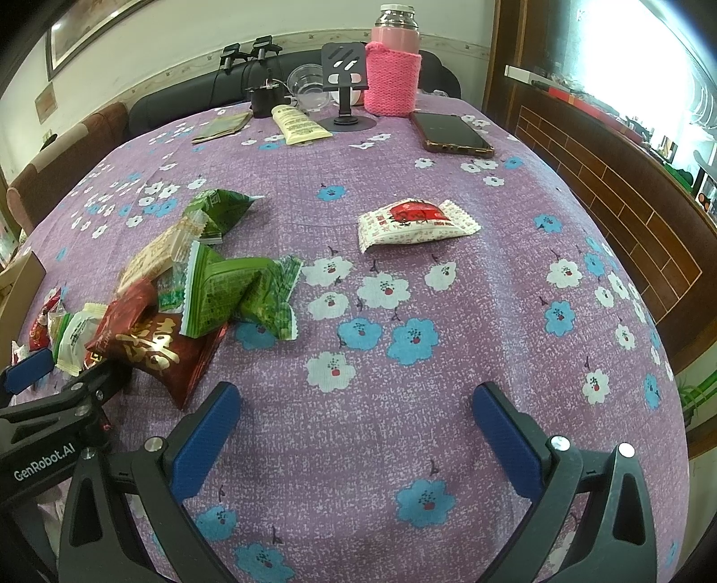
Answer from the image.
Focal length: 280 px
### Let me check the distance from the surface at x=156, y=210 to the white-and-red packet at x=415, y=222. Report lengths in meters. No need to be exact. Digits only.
0.24

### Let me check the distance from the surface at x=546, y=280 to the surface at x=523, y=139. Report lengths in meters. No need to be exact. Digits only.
1.12

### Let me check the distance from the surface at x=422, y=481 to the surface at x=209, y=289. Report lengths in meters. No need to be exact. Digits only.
0.12

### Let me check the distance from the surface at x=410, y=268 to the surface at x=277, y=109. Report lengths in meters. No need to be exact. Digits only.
0.34

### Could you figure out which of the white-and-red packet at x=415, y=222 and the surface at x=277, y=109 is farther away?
surface at x=277, y=109

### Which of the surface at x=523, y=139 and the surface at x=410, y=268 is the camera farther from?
surface at x=523, y=139

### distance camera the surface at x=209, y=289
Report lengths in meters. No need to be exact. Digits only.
0.11

